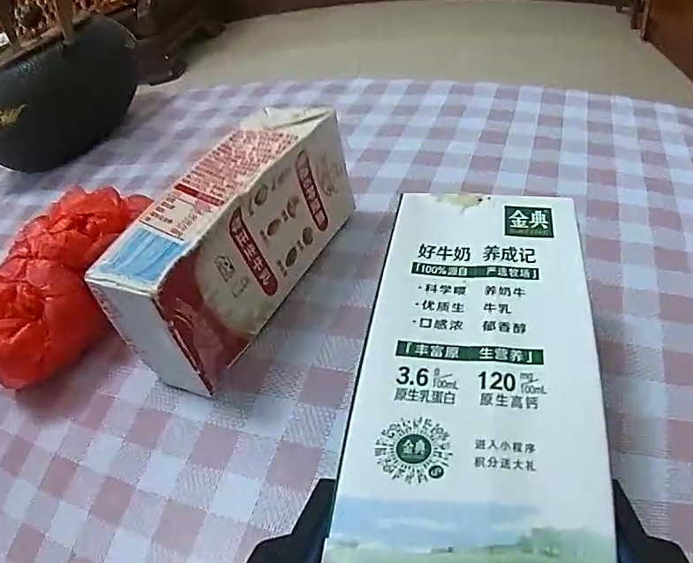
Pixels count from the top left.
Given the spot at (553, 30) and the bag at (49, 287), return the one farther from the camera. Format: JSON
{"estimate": "spot at (553, 30)"}
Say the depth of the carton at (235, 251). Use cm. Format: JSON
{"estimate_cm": 17.5}
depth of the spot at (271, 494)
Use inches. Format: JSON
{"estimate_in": 5.8}
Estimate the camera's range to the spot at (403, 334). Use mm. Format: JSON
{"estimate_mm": 121}
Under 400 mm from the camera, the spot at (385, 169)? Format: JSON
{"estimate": true}
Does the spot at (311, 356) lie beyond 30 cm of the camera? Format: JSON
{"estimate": false}
